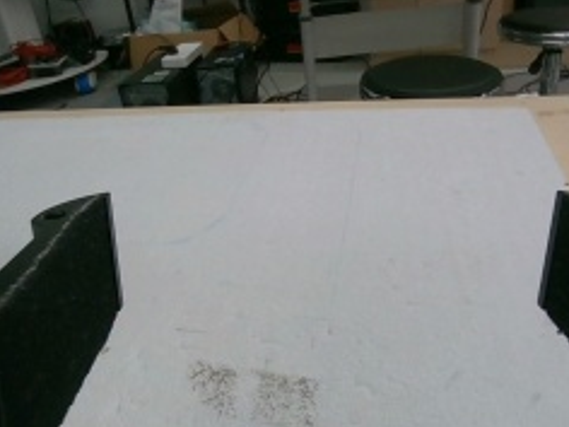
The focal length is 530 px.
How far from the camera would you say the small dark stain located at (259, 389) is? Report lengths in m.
about 0.198 meters
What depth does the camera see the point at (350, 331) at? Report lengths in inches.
about 8.6 inches
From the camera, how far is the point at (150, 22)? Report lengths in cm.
about 267.4 centimeters
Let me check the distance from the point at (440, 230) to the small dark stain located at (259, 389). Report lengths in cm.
about 13.3 centimeters
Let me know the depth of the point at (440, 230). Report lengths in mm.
about 276 millimeters
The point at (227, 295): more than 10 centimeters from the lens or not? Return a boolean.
true
